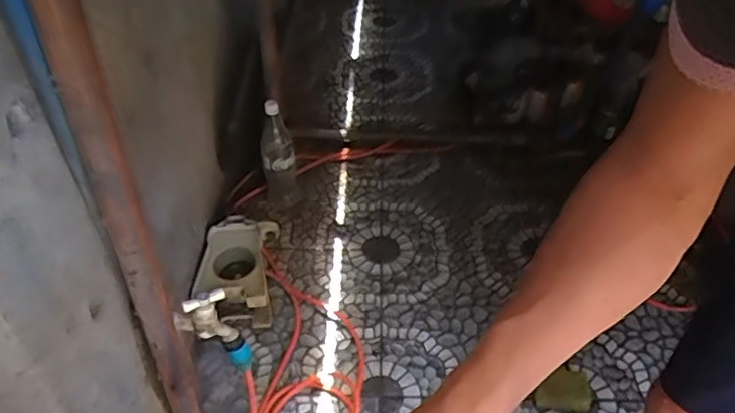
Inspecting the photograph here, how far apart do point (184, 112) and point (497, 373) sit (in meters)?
1.153

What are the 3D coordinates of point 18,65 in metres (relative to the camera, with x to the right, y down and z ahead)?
(-0.333, -0.134, 0.557)

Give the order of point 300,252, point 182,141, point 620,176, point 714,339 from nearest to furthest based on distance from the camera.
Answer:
1. point 620,176
2. point 714,339
3. point 182,141
4. point 300,252

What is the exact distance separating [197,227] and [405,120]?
797 mm

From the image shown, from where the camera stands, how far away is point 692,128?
1.208 feet

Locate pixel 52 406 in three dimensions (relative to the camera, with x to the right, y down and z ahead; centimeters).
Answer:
(-36.0, 22.8, 66.7)

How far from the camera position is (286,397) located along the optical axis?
1.207m

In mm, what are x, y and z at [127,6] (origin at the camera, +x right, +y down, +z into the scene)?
(-395, -329, 962)

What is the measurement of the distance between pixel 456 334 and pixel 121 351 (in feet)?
2.404

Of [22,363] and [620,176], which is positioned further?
[22,363]

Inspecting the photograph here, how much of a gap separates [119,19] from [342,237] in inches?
30.36

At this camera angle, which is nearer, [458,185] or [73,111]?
[73,111]

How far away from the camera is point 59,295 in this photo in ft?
2.089

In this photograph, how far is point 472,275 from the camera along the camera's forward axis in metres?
1.420

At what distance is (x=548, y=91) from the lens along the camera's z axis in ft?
5.735

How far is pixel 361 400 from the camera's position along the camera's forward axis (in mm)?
1194

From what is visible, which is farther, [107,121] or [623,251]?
[107,121]

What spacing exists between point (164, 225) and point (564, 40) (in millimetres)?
1212

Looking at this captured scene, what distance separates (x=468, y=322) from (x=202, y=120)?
0.820 m

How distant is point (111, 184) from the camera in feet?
2.016

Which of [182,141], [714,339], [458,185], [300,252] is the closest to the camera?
[714,339]

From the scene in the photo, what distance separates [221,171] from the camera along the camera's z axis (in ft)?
4.950

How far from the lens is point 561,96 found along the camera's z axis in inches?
69.10
